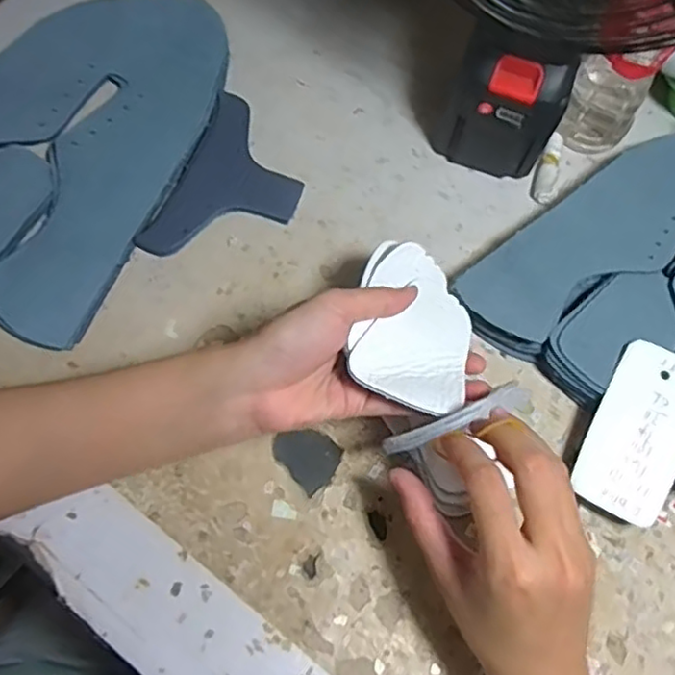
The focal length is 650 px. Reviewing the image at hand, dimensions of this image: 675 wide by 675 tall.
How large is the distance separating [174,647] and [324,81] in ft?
1.342

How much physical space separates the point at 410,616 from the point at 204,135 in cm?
34.8

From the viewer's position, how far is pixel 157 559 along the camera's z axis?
14.89 inches

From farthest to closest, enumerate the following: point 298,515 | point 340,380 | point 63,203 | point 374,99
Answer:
point 374,99 → point 63,203 → point 298,515 → point 340,380

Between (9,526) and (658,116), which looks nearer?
(9,526)

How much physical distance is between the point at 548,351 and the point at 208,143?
0.279m

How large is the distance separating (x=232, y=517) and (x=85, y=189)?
0.805 feet

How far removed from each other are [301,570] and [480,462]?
13.5cm

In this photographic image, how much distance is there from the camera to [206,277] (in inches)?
17.42

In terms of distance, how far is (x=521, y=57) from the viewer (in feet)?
1.309

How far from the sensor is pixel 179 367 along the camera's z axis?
0.322m

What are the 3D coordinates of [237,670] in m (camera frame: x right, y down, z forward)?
(-0.053, 0.176, 0.357)

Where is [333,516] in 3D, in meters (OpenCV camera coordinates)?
(-0.002, 0.105, 0.391)

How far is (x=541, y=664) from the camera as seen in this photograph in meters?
0.301

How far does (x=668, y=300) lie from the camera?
1.386ft

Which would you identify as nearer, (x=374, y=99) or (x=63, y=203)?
(x=63, y=203)

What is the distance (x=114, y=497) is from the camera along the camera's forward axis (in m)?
0.389

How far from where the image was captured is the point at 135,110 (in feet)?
1.560

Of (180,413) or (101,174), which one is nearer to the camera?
(180,413)

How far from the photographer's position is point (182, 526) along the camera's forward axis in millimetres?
385

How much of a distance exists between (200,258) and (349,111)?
0.562ft

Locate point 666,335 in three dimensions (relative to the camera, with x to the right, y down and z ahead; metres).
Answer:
(0.209, -0.002, 0.414)

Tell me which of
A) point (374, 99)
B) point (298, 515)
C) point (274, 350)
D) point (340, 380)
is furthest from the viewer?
point (374, 99)
